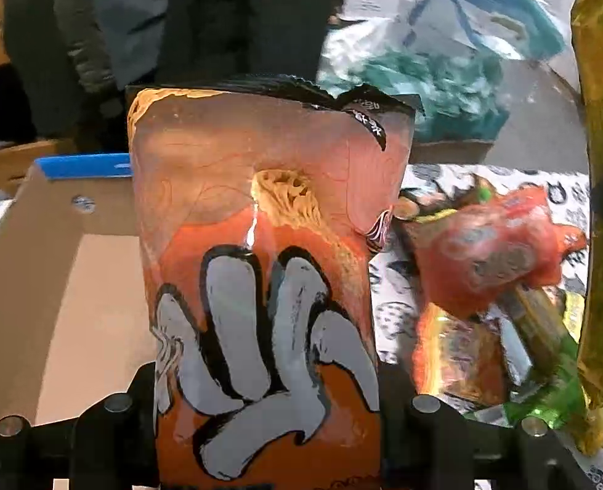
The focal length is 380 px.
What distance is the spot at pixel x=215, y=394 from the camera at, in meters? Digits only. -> 0.066
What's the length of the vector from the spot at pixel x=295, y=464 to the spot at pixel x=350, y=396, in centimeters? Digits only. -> 1.8
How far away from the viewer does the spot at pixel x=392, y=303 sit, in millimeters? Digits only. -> 332
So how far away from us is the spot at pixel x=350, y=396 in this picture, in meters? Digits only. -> 0.074
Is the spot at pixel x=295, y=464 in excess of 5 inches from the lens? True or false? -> False
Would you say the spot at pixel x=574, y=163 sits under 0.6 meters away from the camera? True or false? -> False
